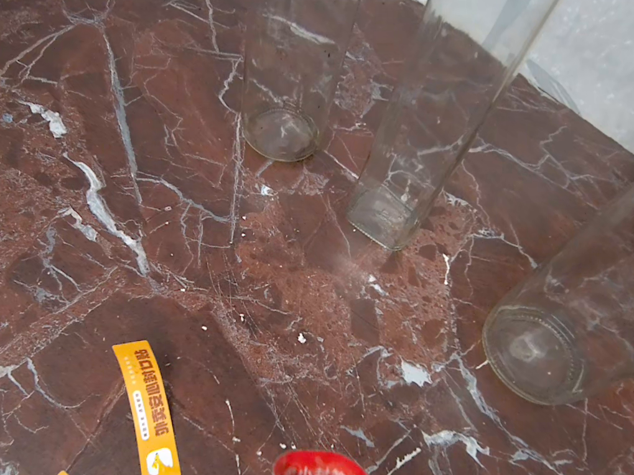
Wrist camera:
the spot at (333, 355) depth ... 27.6 cm
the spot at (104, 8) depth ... 44.0 cm
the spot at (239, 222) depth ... 32.1 cm
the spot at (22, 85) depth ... 35.5 cm
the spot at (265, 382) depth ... 25.6 cm
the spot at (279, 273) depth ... 30.3 cm
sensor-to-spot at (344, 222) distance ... 34.4 cm
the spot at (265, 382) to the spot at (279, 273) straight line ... 7.7 cm
